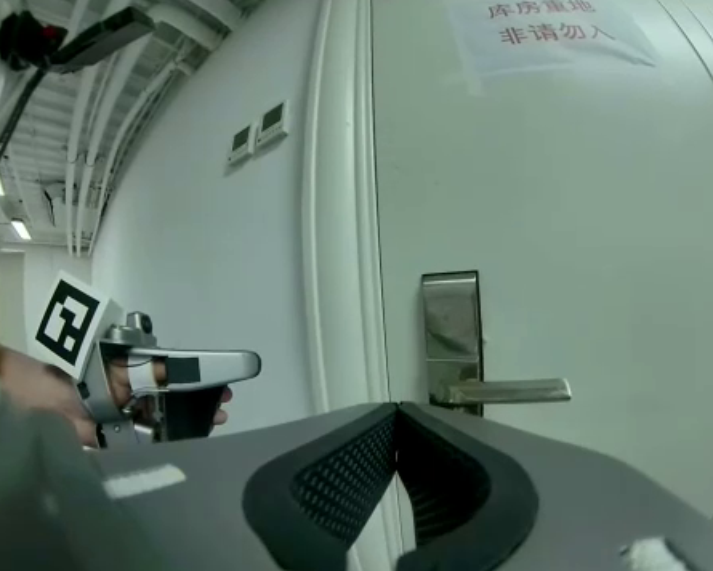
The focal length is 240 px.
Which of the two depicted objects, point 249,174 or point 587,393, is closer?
point 587,393

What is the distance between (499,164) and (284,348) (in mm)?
424

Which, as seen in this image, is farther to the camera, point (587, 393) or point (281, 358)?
point (281, 358)

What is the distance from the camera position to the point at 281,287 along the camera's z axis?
414 mm

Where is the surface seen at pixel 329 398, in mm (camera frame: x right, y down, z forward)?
(-44, 167, 344)

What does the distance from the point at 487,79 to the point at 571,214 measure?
218mm

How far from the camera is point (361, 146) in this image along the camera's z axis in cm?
34.0

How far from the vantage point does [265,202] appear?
17.49 inches

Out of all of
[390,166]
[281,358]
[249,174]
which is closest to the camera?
[390,166]

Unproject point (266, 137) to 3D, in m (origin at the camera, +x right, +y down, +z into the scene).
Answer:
(-0.190, -0.297, 0.447)

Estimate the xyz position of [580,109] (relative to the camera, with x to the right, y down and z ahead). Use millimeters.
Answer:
(258, -218, 175)

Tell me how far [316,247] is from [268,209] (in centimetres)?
16.0

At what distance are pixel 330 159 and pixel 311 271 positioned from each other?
174 mm

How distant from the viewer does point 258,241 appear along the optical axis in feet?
1.480

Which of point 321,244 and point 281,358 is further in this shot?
point 281,358

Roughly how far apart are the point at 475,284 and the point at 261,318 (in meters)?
0.369

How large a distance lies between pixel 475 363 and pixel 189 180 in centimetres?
88.2

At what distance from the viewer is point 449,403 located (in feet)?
0.862

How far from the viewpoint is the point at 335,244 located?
1.133 ft

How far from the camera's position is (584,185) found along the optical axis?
0.605 feet

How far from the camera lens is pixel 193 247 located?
61.9 centimetres

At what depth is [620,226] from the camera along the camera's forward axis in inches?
6.39

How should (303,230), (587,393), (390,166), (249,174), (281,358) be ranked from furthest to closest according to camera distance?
(249,174) > (281,358) > (303,230) > (390,166) > (587,393)
